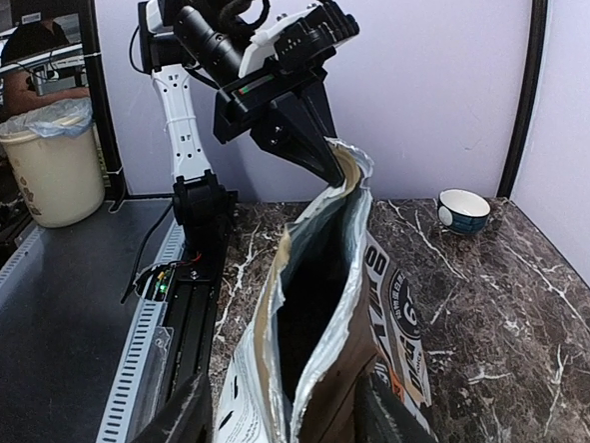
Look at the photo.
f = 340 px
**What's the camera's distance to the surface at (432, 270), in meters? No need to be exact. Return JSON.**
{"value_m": 0.57}

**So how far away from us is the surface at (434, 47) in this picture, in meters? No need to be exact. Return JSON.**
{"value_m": 0.64}

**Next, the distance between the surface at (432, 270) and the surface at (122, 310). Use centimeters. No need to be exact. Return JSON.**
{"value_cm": 53}

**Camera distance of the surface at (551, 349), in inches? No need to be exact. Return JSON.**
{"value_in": 16}

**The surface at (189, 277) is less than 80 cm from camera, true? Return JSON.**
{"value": true}

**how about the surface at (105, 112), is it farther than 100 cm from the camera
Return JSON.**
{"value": false}

